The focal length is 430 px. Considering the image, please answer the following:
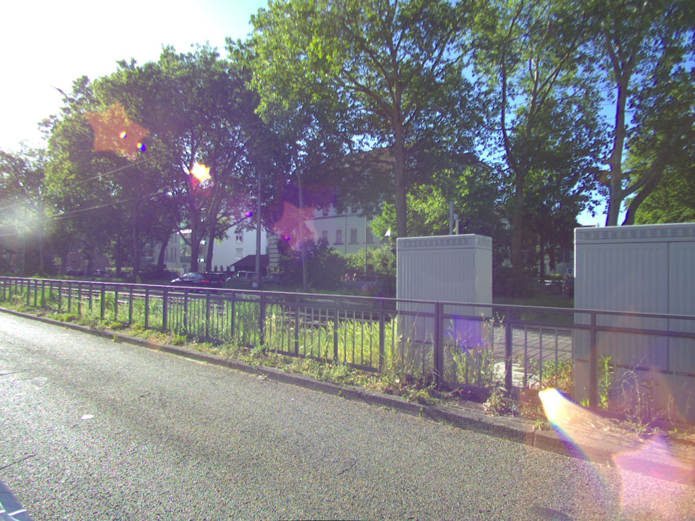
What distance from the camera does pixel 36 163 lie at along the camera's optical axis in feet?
200

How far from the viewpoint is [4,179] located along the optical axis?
5780 centimetres

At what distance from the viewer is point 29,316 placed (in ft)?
38.2

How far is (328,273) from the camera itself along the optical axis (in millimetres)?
31436

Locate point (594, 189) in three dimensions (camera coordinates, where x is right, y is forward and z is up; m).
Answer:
(12.17, 22.03, 3.42)

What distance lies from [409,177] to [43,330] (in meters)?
18.1

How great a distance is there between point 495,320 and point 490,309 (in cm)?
72

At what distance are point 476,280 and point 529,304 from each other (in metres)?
0.75

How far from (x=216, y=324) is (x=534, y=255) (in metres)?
40.4

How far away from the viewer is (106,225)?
49.3 metres

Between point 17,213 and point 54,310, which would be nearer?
point 54,310

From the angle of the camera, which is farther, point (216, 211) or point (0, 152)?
point (0, 152)

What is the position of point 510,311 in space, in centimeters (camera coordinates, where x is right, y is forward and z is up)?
(150, 407, -46)

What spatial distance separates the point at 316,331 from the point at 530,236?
36.8 m

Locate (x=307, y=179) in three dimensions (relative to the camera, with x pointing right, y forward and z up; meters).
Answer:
(-2.98, 32.04, 5.85)

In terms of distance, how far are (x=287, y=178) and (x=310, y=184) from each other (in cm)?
434

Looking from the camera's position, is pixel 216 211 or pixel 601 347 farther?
pixel 216 211

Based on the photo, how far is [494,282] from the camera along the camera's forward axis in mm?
5030

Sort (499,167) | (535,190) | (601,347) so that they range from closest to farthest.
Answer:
(601,347), (499,167), (535,190)

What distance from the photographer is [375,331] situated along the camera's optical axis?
10311mm

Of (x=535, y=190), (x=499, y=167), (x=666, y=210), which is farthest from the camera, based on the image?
(x=666, y=210)

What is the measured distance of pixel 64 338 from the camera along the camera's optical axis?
8.49 meters

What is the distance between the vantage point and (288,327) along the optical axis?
8.38 metres
